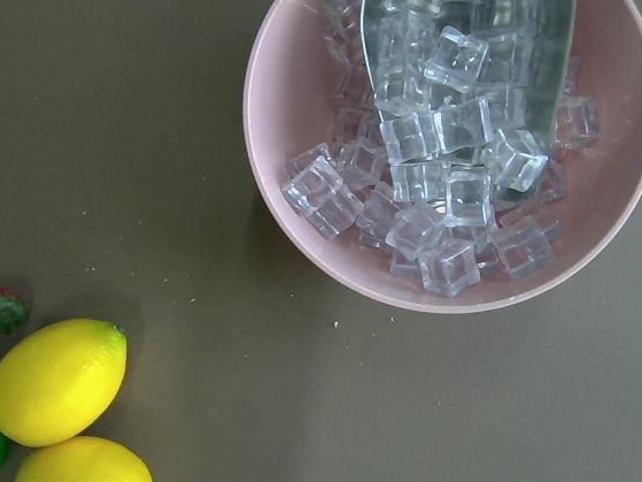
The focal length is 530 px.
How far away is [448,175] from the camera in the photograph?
0.879ft

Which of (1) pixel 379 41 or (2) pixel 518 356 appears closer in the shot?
(1) pixel 379 41

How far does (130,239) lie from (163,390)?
106 mm

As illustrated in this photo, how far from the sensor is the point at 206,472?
0.36 m

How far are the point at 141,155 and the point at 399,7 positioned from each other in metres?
0.20

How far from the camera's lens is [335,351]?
0.36m

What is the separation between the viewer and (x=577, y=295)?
0.34m

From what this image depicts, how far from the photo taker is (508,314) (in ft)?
1.14

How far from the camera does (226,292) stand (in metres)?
0.36

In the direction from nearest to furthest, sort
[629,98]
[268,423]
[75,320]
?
[629,98] < [75,320] < [268,423]

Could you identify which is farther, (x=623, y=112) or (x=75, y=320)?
(x=75, y=320)

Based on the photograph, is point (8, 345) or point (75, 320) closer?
point (75, 320)

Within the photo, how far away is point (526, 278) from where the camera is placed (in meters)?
0.27

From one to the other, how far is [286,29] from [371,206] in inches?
4.11

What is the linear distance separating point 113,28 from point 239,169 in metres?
0.13

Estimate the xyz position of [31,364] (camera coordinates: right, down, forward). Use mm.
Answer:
(-170, 72, 314)

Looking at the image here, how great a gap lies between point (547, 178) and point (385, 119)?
0.10 m

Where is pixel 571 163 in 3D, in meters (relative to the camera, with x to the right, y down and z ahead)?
(0.145, -0.045, 0.306)

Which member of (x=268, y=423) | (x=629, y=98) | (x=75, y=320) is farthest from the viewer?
(x=268, y=423)

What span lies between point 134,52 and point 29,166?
0.359 ft

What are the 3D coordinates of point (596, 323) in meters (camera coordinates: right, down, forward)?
(0.179, 0.054, 0.344)

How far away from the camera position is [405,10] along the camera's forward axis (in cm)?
26.5

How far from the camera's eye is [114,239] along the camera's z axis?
370mm
